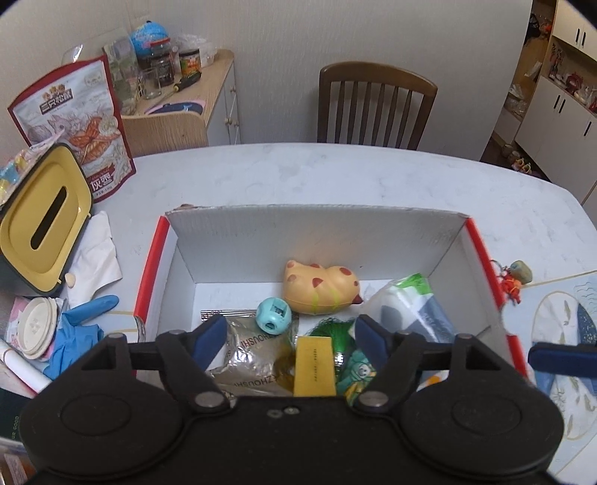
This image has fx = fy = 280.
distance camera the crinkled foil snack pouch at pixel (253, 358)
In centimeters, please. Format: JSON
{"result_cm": 19.8}

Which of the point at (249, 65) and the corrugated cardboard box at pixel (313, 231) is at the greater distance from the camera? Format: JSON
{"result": "point at (249, 65)"}

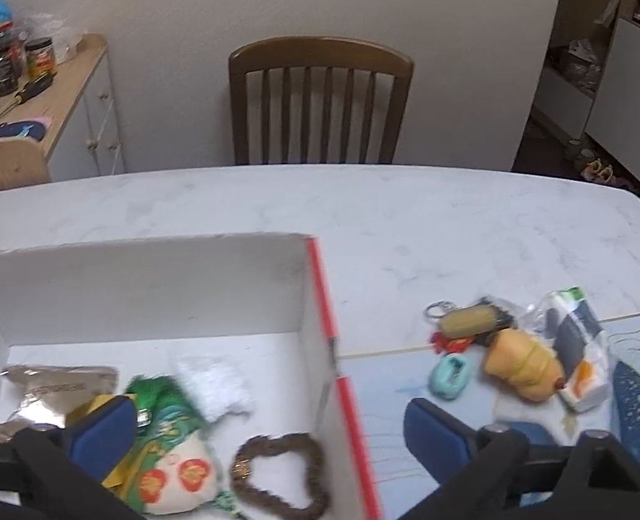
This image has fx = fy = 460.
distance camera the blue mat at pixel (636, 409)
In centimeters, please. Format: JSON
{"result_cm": 35.6}

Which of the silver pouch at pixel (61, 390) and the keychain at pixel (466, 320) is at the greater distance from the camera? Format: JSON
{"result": "keychain"}

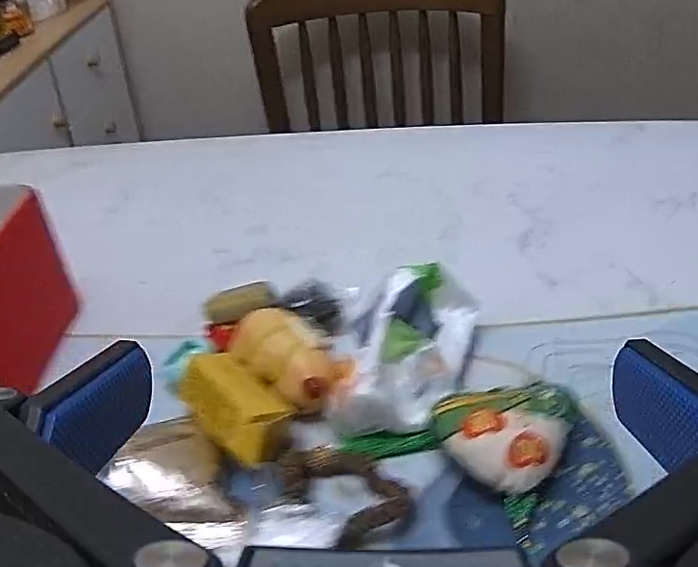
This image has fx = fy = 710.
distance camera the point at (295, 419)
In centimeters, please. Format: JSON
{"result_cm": 42.8}

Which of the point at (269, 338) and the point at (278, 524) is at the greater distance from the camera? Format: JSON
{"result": "point at (269, 338)"}

